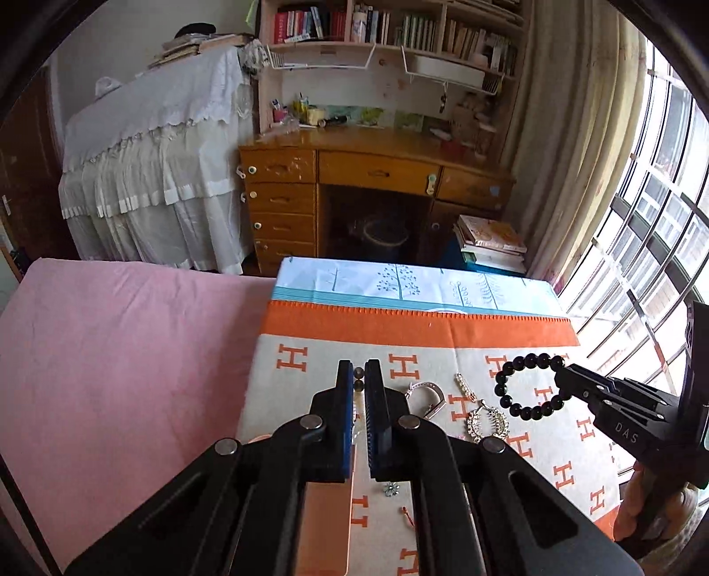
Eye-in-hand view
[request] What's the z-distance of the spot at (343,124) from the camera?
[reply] 125.5 centimeters or so.
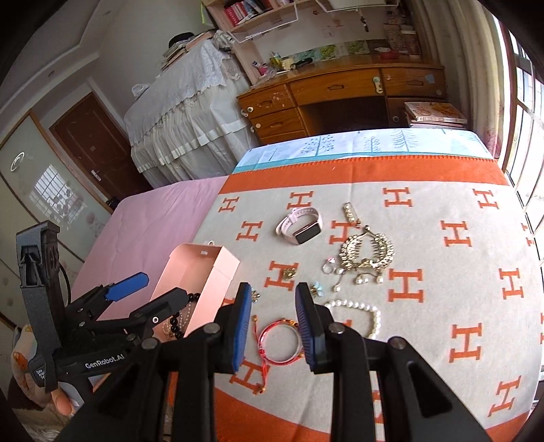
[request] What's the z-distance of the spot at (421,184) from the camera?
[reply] 27.8 centimeters or so.
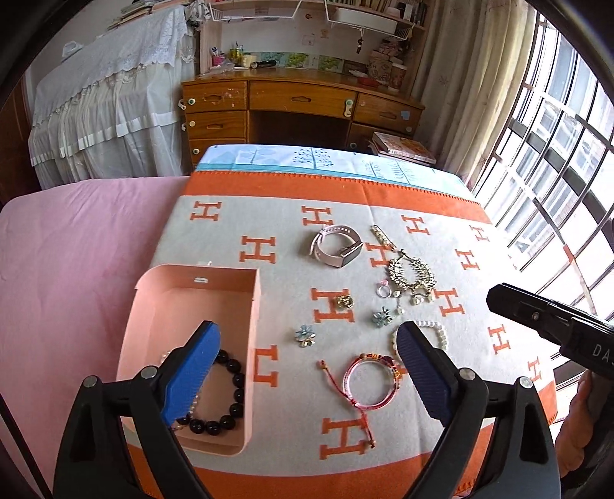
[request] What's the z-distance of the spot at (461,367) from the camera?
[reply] 23.4 centimeters or so.
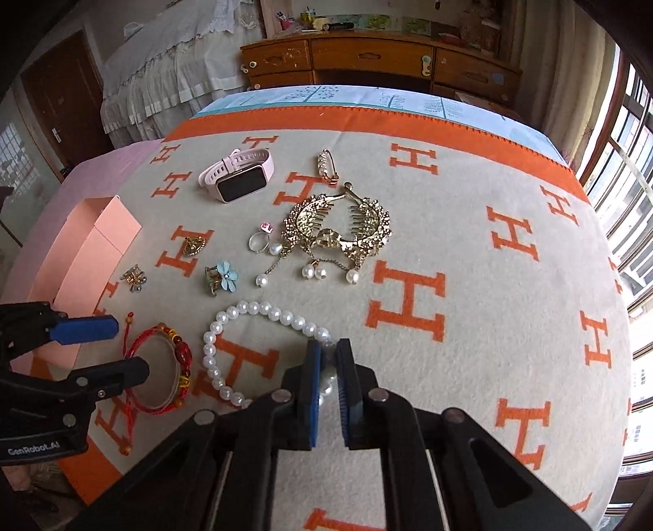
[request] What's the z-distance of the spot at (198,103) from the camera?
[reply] 93.6 centimeters or so.
